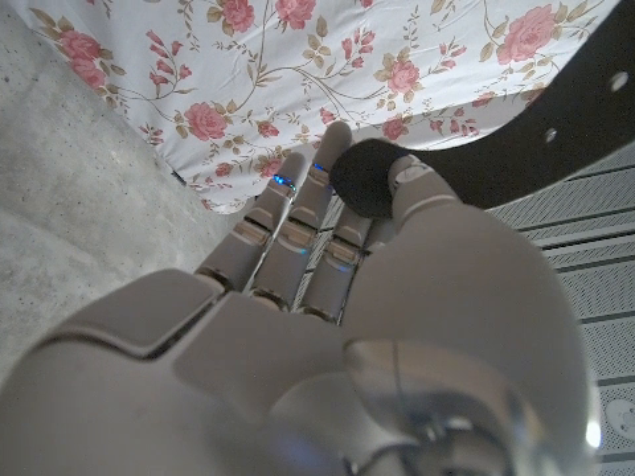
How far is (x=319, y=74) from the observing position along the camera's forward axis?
1.780ft

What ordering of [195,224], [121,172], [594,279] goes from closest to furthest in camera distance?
[121,172] → [195,224] → [594,279]

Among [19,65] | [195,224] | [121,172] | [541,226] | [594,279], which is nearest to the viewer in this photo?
[19,65]

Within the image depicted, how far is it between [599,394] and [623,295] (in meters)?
0.40

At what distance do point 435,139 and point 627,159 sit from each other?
1.48 meters

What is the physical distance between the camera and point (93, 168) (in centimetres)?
65.6

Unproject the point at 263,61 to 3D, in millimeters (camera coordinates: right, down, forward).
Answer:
(-92, -281, 522)

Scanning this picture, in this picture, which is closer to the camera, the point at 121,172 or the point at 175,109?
the point at 175,109

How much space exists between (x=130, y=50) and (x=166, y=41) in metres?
0.06

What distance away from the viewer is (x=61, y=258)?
549 millimetres

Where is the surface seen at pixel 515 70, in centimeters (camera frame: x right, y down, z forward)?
(36.5, -28.4, 54.3)

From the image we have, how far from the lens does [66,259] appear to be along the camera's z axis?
0.56 meters

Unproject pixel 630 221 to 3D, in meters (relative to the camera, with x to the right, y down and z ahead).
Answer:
(1.394, -0.067, 1.275)

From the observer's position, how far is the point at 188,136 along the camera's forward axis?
2.122 feet

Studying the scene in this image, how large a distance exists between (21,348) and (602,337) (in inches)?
66.36

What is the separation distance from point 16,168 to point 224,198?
0.40 metres

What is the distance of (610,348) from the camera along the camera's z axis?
1.07m

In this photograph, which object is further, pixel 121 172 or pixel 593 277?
pixel 593 277

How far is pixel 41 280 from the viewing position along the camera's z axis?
19.98 inches

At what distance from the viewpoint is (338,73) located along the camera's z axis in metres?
0.54

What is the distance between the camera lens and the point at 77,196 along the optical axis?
60.6 cm

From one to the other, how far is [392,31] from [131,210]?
2.243 feet
